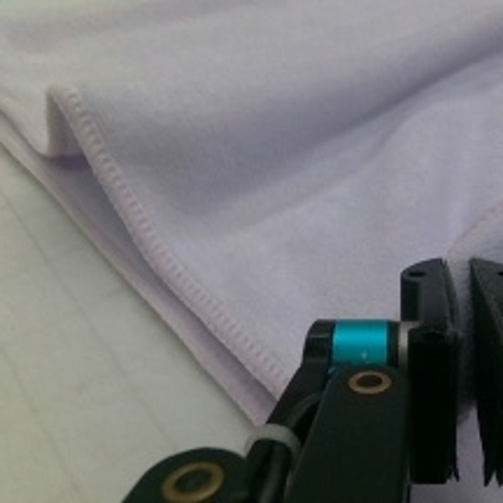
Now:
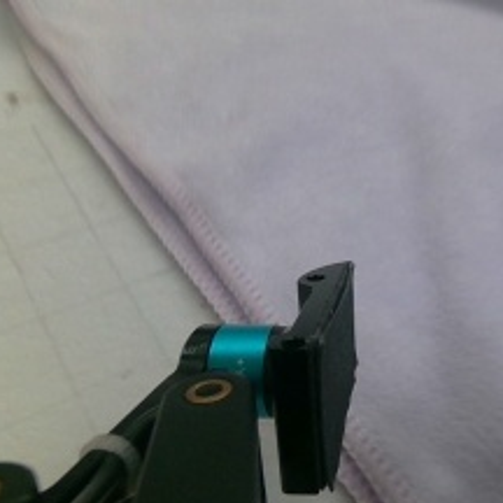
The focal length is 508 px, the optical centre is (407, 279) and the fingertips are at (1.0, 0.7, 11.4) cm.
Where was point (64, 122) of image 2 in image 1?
[21, 171]
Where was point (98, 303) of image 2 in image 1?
[55, 328]
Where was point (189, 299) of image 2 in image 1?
[141, 313]
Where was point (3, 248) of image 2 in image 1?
out of view
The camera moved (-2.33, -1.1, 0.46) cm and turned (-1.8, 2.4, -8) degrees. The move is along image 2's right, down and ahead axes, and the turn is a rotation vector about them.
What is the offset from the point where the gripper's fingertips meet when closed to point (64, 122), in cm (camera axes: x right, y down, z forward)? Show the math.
Same point in image 1: (21, 171)
Lens distortion: small
Without the rotation = (21, 171) rotated by (1.8, -2.4, 8) degrees = (4, 94)
Disparity in x = 4 - 64 = -60 px
Pixels from centre = 4 - 407 = -403 px
Depth = (focal length * move right - pixels from centre * move ahead) / disparity = (508 * (-2.33) - (-403) * 0.46) / (-60) = (-1183.64 - (-185.38)) / (-60) = -998.26 / (-60) = 16.6 cm
Right of the camera: about -11.4 cm
Down from the camera: about -5.2 cm
From the fingertips = (right, down, depth) - fingertips = (-11.4, -5.2, 16.6) - (1.0, 0.7, 11.4) = (-12.4, -5.9, 5.2) cm
Would the fingertips close on that exact spot? no
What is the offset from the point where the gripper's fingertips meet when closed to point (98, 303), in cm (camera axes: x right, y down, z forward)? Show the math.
Same point in image 1: (55, 328)
Lens distortion: small
Without the rotation = (55, 328) rotated by (1.8, -2.4, 8) degrees = (21, 261)
Disparity in x = 21 - 98 = -77 px
Pixels from centre = 21 - 407 = -386 px
Depth = (focal length * move right - pixels from centre * move ahead) / disparity = (508 * (-2.33) - (-386) * 0.46) / (-77) = (-1183.64 - (-177.56)) / (-77) = -1006.08 / (-77) = 13.1 cm
Right of the camera = (x - centre x) * depth / focal length = (98 - 407) * 13.1 / 508 = -8.0 cm
Down from the camera = (y - centre y) * depth / focal length = (303 - 279) * 13.1 / 508 = 0.6 cm
From the fingertips = (right, down, depth) - fingertips = (-8.0, 0.6, 13.1) - (1.0, 0.7, 11.4) = (-9.0, -0.1, 1.7) cm
Would the fingertips close on that exact spot? no
